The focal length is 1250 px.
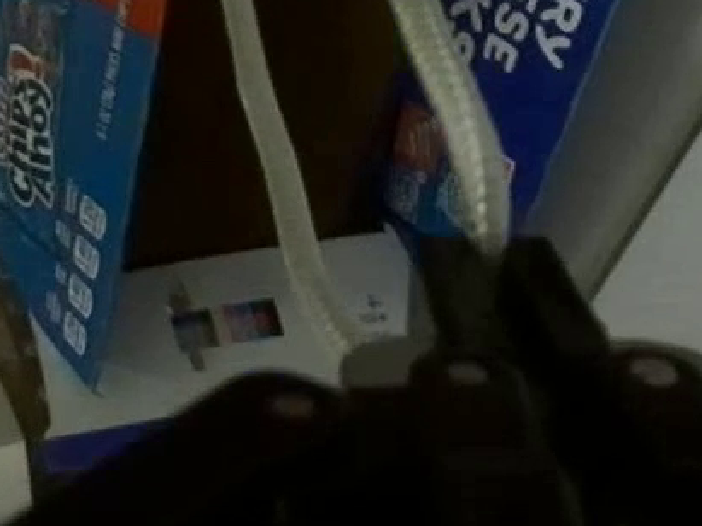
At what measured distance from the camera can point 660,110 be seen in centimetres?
47.3

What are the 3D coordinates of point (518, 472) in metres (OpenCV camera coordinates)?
(0.014, 0.017, 0.107)

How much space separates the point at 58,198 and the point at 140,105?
5.9 centimetres

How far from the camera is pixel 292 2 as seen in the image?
58.3 cm

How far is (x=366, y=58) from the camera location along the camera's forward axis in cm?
54.8

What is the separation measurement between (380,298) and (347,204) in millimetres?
66

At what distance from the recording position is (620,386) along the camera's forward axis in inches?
5.17

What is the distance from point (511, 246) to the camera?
0.552 feet

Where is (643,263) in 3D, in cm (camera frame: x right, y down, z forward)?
(10.6, 0.0, 47.0)

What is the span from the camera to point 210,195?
57.1 centimetres

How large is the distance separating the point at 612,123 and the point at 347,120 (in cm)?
12.0

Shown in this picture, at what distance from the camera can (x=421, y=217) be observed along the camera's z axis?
488mm

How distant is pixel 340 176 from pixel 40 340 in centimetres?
16.6

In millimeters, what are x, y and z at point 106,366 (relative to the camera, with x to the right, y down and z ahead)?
(-83, 35, 424)

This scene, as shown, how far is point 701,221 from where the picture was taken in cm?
45.4

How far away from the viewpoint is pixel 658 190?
0.469 metres
